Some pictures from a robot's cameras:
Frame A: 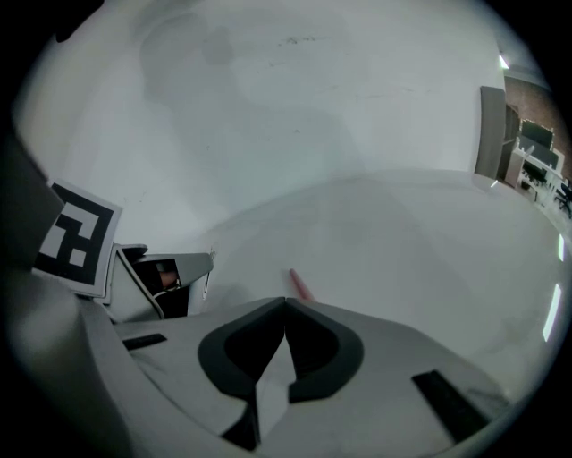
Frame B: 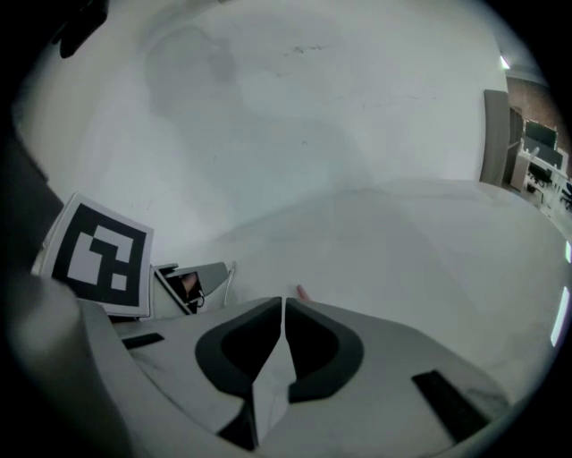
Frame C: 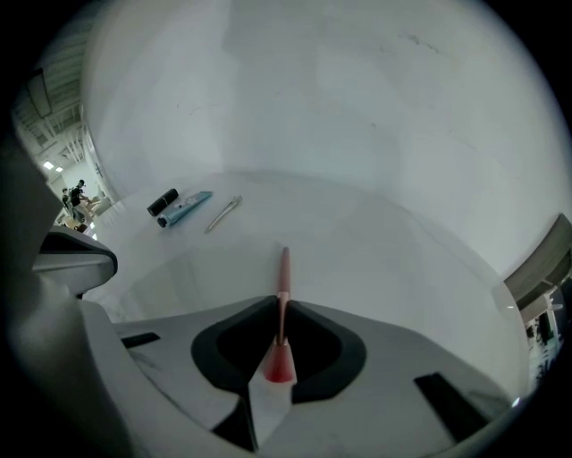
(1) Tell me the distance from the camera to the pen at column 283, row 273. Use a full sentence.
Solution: The range from the camera to the pen at column 283, row 273 is 12.9 centimeters.
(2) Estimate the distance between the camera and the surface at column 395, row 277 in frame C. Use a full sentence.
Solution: The estimated depth of the surface at column 395, row 277 in frame C from the camera is 11.9 centimeters.
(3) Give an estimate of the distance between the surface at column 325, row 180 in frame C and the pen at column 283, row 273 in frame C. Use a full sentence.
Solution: A string stretched from the surface at column 325, row 180 in frame C to the pen at column 283, row 273 in frame C would measure 21.8 centimeters.
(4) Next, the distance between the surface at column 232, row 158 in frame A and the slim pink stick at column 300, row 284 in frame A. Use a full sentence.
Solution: The distance of the surface at column 232, row 158 in frame A from the slim pink stick at column 300, row 284 in frame A is about 26.4 centimeters.
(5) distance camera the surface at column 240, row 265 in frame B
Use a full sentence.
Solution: The picture puts the surface at column 240, row 265 in frame B at a depth of 22.8 centimeters.
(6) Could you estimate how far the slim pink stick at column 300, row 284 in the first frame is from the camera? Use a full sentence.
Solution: The distance between the lens and the slim pink stick at column 300, row 284 in the first frame is 14.2 centimeters.
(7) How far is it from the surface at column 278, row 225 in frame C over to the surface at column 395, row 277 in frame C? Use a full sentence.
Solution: The distance of the surface at column 278, row 225 in frame C from the surface at column 395, row 277 in frame C is about 15.4 centimeters.
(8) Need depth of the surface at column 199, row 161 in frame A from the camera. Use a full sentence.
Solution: The surface at column 199, row 161 in frame A appears at a camera distance of 24.4 centimeters.
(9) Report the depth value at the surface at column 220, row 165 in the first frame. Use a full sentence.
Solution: The range from the camera to the surface at column 220, row 165 in the first frame is 25.4 centimeters.
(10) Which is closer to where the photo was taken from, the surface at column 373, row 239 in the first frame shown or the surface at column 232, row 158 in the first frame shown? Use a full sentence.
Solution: Of the surface at column 373, row 239 in the first frame shown and the surface at column 232, row 158 in the first frame shown, the one in front from the camera's view is the surface at column 373, row 239 in the first frame shown.
